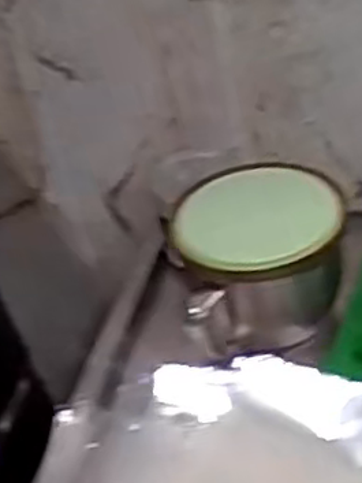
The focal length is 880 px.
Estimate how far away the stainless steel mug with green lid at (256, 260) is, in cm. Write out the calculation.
Edges: (255, 163), (255, 353)
Real span ≈ 16.3 cm
Apparent span = 353 - 163 = 190 px
Depth = focal length · real span / apparent span = 880 · 16.3 / 190 = 75.5 cm
